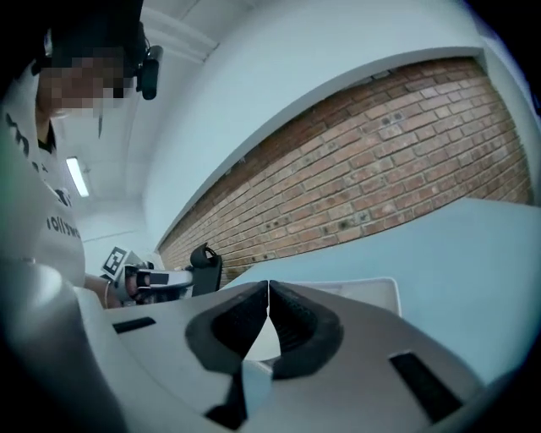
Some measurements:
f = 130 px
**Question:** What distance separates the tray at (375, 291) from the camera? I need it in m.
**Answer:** 0.183m or so.

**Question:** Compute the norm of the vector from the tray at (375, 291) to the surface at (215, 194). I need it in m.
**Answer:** I'd say 1.113m.

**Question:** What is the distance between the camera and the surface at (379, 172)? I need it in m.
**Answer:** Somewhere near 0.439m.

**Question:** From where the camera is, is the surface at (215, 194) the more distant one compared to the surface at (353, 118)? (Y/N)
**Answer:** Y

